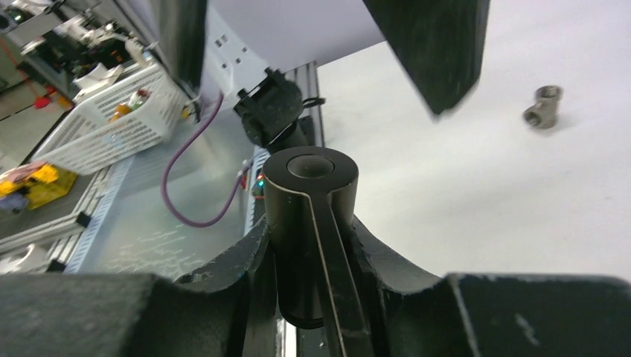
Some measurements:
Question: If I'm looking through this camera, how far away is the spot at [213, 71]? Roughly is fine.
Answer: 0.40 metres

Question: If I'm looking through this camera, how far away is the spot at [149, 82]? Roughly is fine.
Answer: 0.83 metres

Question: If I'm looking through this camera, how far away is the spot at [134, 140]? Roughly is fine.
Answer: 0.72 metres

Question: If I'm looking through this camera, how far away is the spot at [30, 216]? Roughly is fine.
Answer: 2.54 metres

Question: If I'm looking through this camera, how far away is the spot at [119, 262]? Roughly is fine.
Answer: 0.53 metres

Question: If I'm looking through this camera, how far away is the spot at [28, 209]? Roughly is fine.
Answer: 2.57 metres

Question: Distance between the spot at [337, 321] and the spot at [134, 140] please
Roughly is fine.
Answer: 0.79 metres

